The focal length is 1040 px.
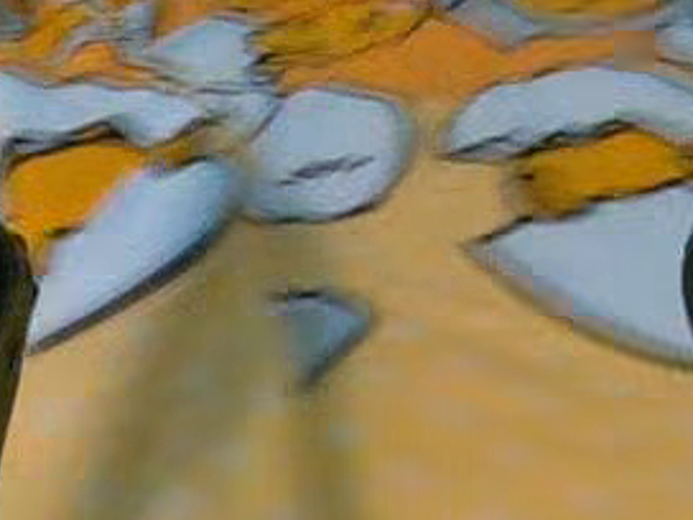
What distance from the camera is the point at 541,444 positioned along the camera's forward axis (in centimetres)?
31.4

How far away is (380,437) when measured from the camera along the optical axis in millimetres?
323

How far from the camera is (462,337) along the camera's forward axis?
14.22 inches

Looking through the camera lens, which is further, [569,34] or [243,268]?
[569,34]

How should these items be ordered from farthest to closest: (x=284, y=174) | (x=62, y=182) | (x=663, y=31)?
(x=663, y=31) → (x=284, y=174) → (x=62, y=182)

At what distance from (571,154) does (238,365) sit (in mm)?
221

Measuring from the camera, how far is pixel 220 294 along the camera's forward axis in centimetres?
30.7

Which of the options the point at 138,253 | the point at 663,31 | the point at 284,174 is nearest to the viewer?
the point at 138,253

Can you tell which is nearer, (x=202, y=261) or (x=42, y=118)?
(x=202, y=261)

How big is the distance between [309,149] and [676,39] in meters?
0.225

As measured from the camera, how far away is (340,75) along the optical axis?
1.921 feet

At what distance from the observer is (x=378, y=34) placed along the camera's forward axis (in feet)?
2.097

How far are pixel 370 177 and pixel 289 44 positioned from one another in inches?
8.02

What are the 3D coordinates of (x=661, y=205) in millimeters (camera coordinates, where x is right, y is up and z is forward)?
(124, 22, 419)

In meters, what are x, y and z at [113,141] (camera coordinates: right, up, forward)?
(-0.088, 0.045, 0.386)

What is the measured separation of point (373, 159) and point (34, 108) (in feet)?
0.511

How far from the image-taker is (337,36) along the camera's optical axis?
2.115 ft

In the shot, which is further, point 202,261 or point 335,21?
point 335,21

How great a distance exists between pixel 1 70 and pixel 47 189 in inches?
4.81

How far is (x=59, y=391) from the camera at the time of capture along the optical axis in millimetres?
258

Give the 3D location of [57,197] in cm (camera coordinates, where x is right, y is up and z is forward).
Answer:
(-10.1, 2.2, 35.6)

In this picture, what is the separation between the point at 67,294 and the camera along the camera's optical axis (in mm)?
289

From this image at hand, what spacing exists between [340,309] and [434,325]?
35mm
